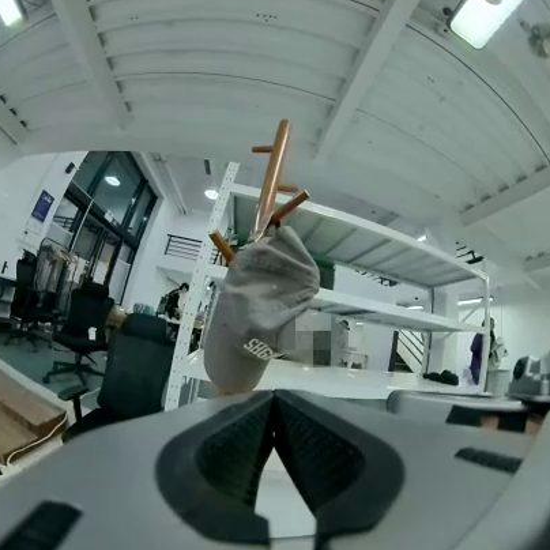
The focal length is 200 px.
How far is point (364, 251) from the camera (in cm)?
130.2
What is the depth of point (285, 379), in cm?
89.7
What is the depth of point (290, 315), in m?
0.243
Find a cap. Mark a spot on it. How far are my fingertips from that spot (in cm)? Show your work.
Where the fingertips would meet: at (284, 387), depth ≈ 11.0 cm
Cap: at (257, 308), depth ≈ 25.0 cm
Ahead = object depth - fingertip depth = 25.0 - 11.0 = 14.0 cm
Right of the fingertips ≈ -2.3 cm
Down from the fingertips ≈ -3.5 cm
Total distance = √(ahead² + right² + down²) = √(14.0² + (-2.3)² + (-3.5)²) = 14.6 cm
